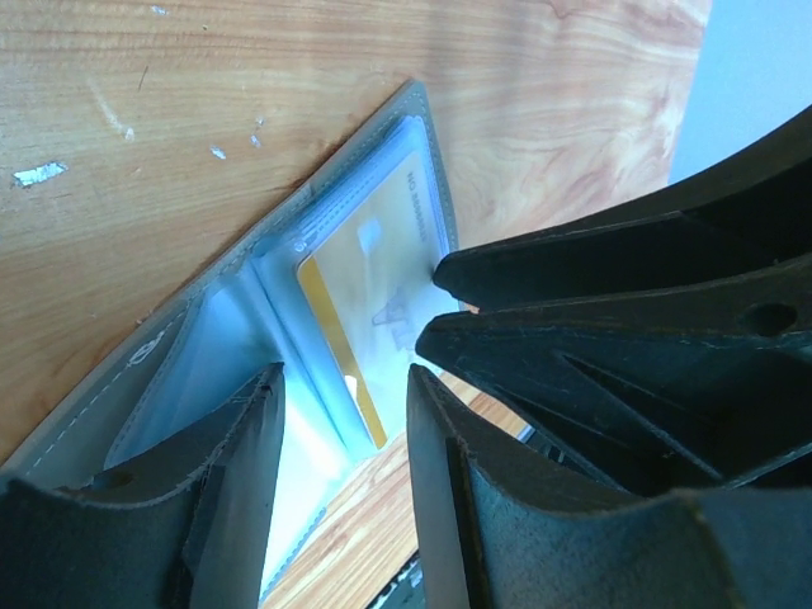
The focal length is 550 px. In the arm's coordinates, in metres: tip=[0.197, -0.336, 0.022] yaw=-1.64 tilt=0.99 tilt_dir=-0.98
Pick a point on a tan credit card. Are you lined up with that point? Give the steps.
Tan credit card: at (366, 273)
Where the gripper would land if it went straight down: (320, 365)
Error right in the image ≈ 0.016 m
Error up in the image ≈ 0.024 m
Image right, in the arm's axes = (cos(yaw), sin(yaw)) = (cos(-1.64), sin(-1.64)) = (-0.069, -0.998)
Image up, in the arm's axes = (-sin(yaw), cos(yaw)) = (0.998, -0.069)
Move = error right · image right + error up · image up = 0.016 · (-0.069, -0.998) + 0.024 · (0.998, -0.069) = (0.023, -0.018) m
Target = tip + move = (0.197, -0.336) + (0.023, -0.018) = (0.220, -0.354) m
Distance to move = √(0.023² + (-0.018)²) = 0.029 m
Lined up (within 0.02 m)? 0.029 ≥ 0.02, so no
